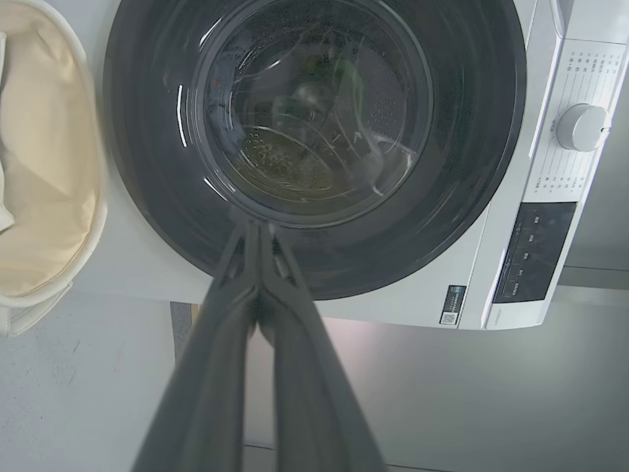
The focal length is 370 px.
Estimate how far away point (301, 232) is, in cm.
48.9
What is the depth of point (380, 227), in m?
0.47
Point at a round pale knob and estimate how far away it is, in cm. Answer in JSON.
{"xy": [580, 127], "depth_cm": 43.2}
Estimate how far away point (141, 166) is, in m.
0.46
